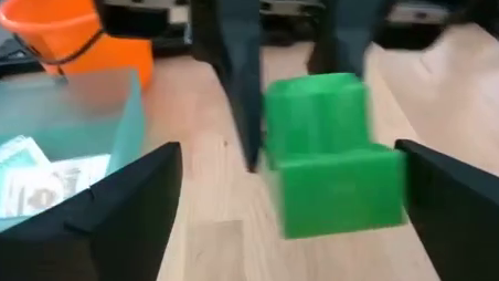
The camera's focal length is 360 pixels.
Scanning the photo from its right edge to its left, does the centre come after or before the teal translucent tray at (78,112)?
Before.
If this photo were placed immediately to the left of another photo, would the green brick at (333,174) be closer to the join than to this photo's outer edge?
Yes.
